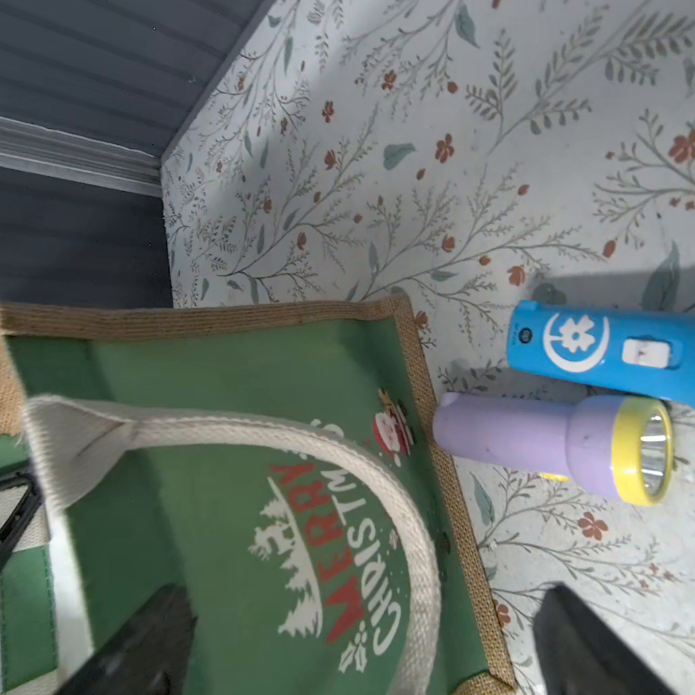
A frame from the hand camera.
[request] Should you shift left or right to be lined up with the blue flashlight near (644, 359)?
[reply] Right
[request] How far away along the pointing direction is the blue flashlight near (644, 359) from the gripper fingertips? No need to be exact.
[reply] 106 mm
